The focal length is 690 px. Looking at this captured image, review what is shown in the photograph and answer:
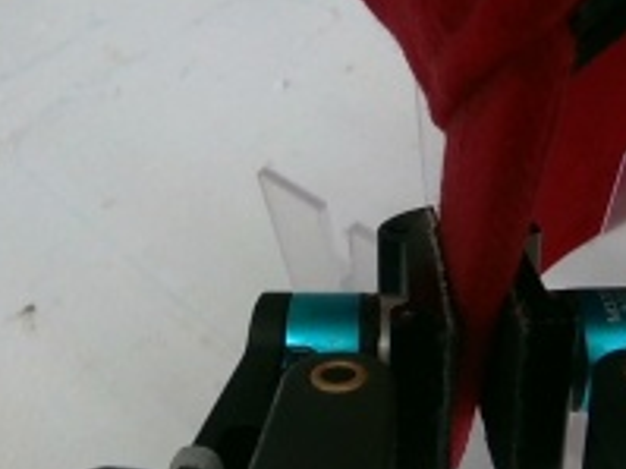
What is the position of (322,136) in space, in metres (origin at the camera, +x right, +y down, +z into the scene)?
(0.005, -0.043, 0.305)

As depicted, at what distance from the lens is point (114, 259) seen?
0.277 meters

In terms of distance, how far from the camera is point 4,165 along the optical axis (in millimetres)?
336

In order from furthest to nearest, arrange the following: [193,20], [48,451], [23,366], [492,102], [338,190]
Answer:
1. [193,20]
2. [338,190]
3. [23,366]
4. [48,451]
5. [492,102]

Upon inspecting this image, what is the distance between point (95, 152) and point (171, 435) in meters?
0.162

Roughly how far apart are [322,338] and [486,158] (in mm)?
30

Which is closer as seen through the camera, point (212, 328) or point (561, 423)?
point (561, 423)

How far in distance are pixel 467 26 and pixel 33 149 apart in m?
0.309

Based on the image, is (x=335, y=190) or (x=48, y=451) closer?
(x=48, y=451)

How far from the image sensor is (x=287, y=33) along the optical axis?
1.226 feet

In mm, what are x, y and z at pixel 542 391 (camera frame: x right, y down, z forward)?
(28, 19, 81)

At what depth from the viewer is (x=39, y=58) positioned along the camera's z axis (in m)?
0.403

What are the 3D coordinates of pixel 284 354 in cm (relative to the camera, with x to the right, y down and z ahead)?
(-0.3, 1.5, 8.6)

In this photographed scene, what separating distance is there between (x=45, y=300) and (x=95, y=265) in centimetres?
2.2

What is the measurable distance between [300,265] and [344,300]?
0.389 ft

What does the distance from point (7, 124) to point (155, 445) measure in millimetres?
217

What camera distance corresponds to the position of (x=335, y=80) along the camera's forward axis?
33.4 centimetres

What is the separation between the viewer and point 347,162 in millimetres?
290

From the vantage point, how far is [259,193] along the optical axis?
0.941 feet

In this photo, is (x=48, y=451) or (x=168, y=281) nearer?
(x=48, y=451)

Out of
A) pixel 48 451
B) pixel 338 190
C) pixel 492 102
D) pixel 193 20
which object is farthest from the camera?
pixel 193 20

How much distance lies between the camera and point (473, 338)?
8.8 centimetres

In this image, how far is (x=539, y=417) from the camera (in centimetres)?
8.2
